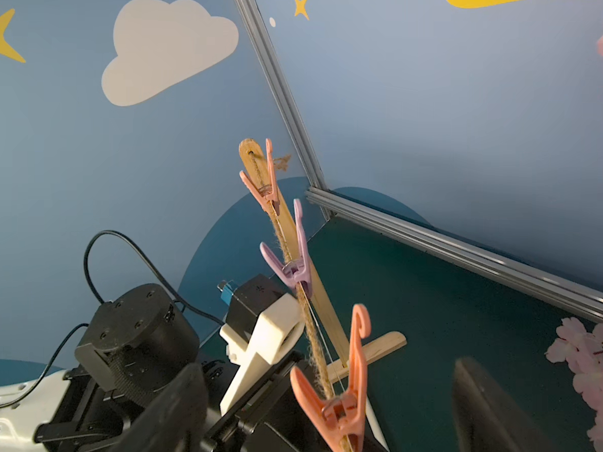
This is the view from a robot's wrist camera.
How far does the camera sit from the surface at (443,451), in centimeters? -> 51.9 cm
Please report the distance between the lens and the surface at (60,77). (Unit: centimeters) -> 59.6 cm
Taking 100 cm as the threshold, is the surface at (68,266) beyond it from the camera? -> No
